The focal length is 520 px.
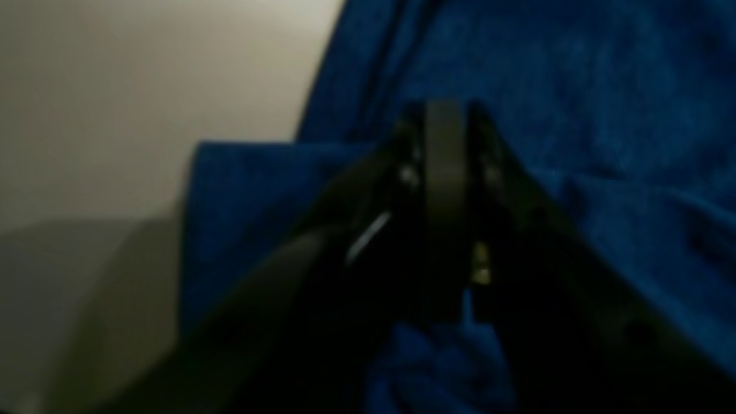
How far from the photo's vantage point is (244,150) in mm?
130

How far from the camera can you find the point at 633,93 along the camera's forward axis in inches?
4.87

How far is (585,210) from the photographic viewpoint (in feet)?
0.408

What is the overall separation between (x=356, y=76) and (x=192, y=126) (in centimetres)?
4.2

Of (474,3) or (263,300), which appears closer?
(263,300)

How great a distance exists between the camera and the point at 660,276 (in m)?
0.125

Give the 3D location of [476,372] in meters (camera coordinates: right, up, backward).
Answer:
(0.026, -0.039, -0.126)

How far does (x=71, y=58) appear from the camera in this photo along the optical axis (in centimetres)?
13.6

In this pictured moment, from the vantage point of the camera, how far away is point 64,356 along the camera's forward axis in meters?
0.140

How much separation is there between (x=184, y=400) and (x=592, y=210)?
102 mm

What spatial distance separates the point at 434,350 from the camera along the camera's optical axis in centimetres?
12.7

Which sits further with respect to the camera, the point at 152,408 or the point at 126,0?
the point at 126,0

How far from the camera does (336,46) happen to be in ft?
0.425

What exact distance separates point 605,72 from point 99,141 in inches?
5.01

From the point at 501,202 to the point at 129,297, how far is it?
9.8 cm

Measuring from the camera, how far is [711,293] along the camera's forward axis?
124 mm

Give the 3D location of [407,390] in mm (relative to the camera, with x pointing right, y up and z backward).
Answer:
(10, -43, -126)

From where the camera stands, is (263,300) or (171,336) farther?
(171,336)

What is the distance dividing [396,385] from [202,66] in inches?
3.58

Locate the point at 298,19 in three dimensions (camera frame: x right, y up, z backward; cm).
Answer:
(-1.7, 4.7, -13.0)

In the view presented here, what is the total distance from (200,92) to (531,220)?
91 mm
